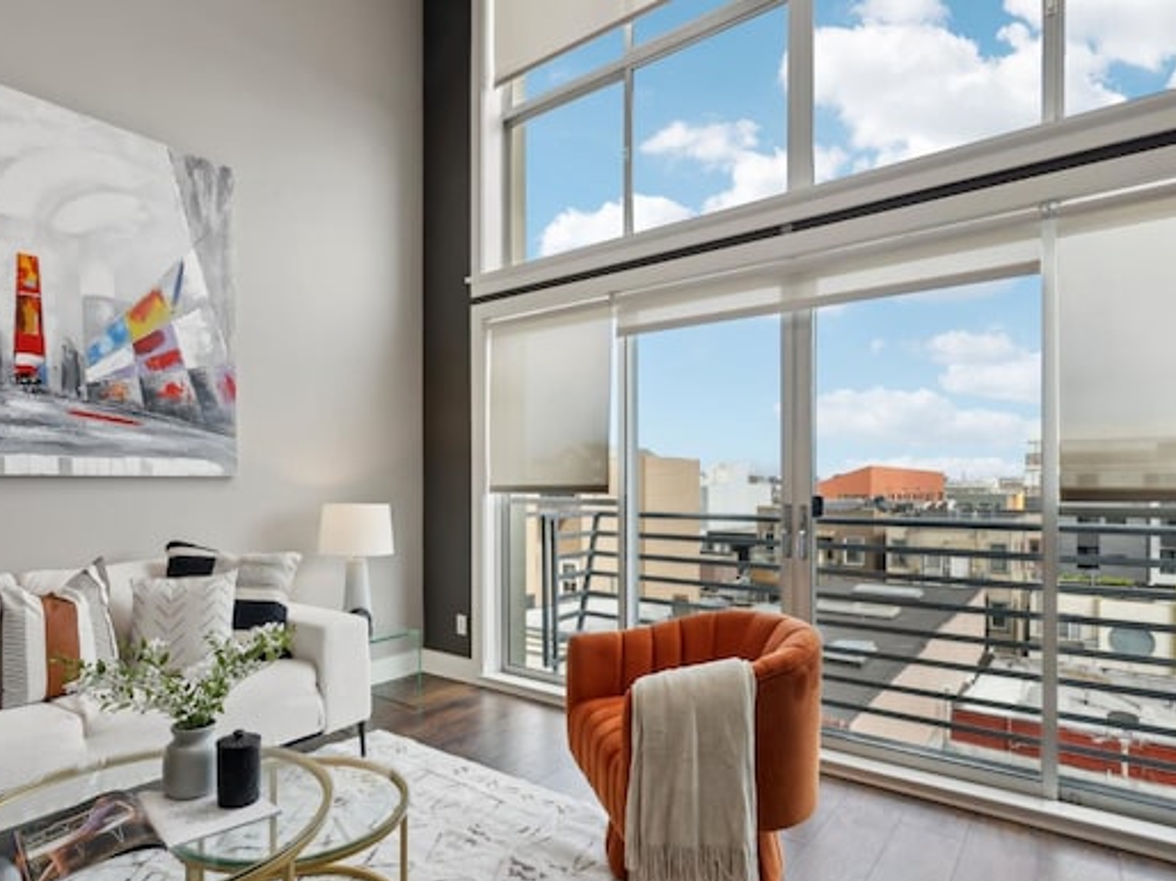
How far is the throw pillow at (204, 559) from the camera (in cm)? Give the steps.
Edges: (166, 561), (235, 561)
True size ≈ 28.3 cm
Apparent size = 235 − 166 = 69 px
Focal length ≈ 740 px
Depth = focal length × true size / apparent size = 740 × 28.3 / 69 = 303.5 cm
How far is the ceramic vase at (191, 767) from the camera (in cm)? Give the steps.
Edges: (188, 728), (188, 801)
True size ≈ 16.6 cm
Apparent size = 801 − 728 = 73 px
Depth = focal length × true size / apparent size = 740 × 16.6 / 73 = 168.3 cm
